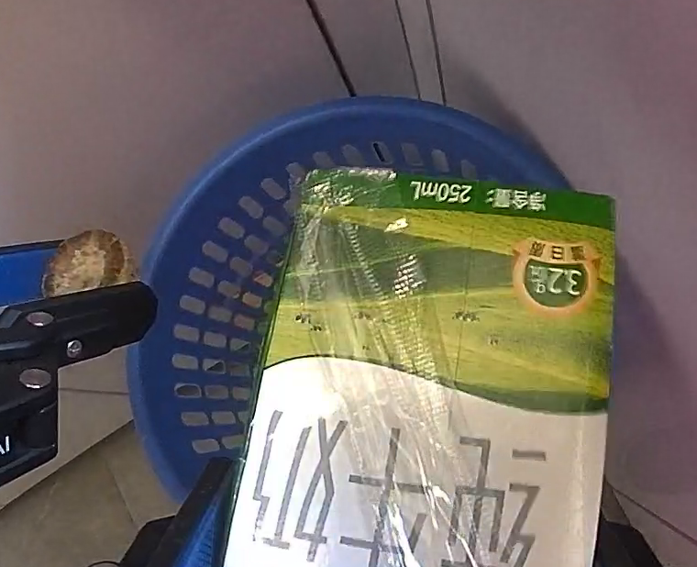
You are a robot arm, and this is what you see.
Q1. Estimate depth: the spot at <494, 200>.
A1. Roughly 0.10 m from the viewpoint.

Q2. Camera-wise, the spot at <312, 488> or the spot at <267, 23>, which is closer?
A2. The spot at <312, 488> sits closer.

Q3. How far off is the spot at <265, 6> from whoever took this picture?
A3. Maybe 0.29 m.

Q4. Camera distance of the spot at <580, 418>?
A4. It's about 0.08 m away.

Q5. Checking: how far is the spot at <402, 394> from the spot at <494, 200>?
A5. Looks like 0.04 m.

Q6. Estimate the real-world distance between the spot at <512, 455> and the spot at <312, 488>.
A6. About 0.03 m.

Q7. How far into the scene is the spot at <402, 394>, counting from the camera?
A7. The camera is 0.09 m from the spot at <402, 394>.

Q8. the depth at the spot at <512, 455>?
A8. The spot at <512, 455> sits about 0.08 m away.

